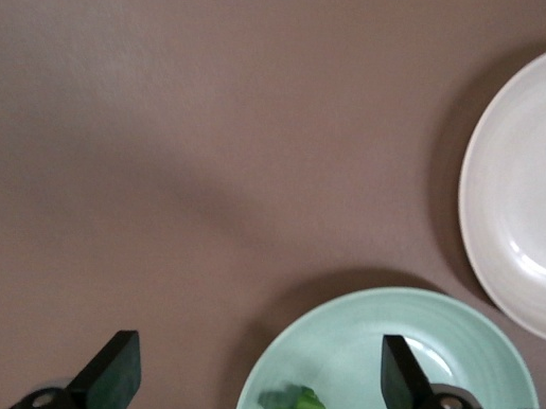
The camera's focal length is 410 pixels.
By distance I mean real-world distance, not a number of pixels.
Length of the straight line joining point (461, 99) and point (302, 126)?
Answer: 4.3in
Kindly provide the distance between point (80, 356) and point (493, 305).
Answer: 11.0in
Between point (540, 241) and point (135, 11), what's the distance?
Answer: 12.1in
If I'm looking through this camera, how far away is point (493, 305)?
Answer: 10.9in
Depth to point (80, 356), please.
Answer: 10.8in
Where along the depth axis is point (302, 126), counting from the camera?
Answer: 10.5in
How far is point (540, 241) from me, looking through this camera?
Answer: 10.7in
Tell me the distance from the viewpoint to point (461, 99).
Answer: 10.5in
